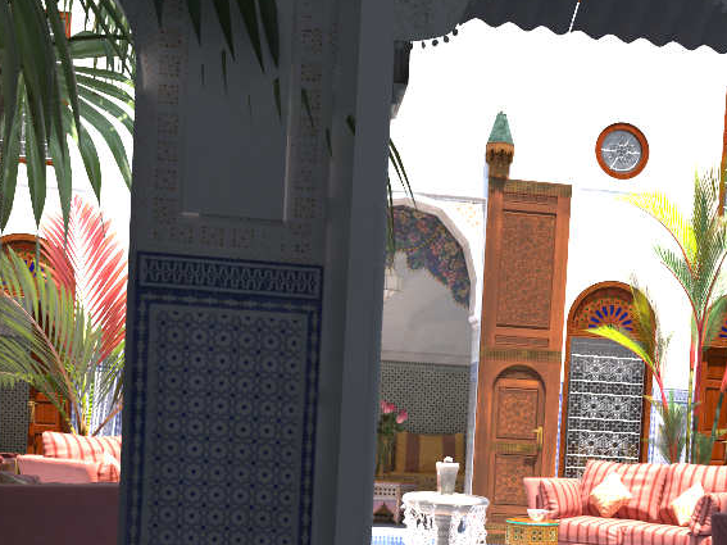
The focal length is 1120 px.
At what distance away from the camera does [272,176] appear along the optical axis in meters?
3.03

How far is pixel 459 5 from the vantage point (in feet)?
9.30

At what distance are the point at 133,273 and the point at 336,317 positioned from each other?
520 mm

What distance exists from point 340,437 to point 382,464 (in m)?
5.87

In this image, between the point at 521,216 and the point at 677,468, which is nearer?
the point at 677,468

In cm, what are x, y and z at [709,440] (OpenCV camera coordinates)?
(226, 107, 715)

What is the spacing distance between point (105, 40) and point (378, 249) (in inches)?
65.5

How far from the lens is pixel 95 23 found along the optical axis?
4.98m

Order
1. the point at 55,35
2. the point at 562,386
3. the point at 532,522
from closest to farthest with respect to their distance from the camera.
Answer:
1. the point at 55,35
2. the point at 532,522
3. the point at 562,386

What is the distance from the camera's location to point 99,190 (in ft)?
14.6

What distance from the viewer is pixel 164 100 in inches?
120

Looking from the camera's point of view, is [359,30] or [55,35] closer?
[55,35]

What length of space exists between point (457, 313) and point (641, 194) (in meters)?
3.13

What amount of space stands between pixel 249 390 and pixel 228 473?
223 mm

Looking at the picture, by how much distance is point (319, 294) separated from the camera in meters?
3.01

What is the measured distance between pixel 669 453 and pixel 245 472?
472cm

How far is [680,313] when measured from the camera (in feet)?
25.7

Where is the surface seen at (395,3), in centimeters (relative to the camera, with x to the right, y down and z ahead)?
(8, -62, 282)

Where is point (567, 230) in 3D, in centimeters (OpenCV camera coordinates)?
(139, -29, 778)

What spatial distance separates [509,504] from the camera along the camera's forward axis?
7509 mm

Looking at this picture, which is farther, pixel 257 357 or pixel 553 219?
pixel 553 219

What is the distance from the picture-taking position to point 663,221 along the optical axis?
7.91m

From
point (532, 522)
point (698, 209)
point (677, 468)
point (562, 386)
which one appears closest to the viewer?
point (532, 522)
